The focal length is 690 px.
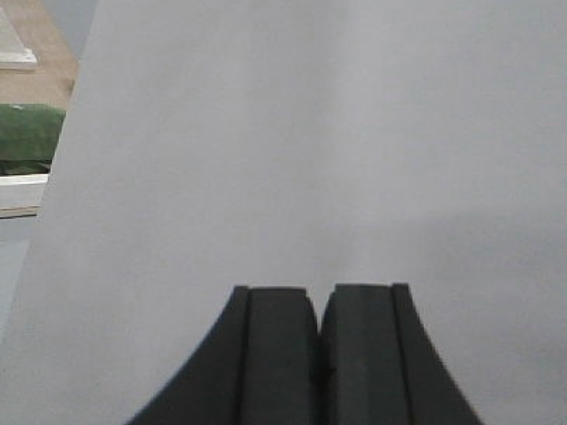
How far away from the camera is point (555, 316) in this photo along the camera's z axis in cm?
29.3

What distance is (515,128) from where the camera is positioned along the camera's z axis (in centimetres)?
29.9

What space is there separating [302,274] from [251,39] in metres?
0.158

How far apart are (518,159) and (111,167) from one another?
0.452 metres

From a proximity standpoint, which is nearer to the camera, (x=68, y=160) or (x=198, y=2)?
(x=198, y=2)

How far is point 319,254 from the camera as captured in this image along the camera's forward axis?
41.1cm

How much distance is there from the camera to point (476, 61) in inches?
12.34

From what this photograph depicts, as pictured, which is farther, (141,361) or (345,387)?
(141,361)

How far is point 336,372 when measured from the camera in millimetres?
90

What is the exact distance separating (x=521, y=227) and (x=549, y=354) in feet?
0.178

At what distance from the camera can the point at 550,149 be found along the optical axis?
28.7 centimetres

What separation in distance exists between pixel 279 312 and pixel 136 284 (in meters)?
0.528

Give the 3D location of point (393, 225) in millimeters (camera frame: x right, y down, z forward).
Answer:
(58, 7, 365)

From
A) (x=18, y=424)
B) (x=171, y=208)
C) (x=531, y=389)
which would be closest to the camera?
(x=531, y=389)

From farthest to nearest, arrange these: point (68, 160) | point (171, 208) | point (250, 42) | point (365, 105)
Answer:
point (68, 160) → point (171, 208) → point (250, 42) → point (365, 105)

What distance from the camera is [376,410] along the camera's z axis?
0.083 m

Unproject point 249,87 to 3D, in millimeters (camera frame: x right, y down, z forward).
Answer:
(-23, -84, 464)

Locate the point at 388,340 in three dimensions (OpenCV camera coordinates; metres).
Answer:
(0.015, 0.018, 0.097)

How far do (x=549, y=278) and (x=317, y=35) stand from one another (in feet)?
0.643

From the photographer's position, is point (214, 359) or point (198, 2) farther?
point (198, 2)

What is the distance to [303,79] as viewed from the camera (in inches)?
16.51

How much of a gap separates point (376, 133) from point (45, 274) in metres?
0.565

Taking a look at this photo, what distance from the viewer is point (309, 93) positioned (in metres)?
0.416
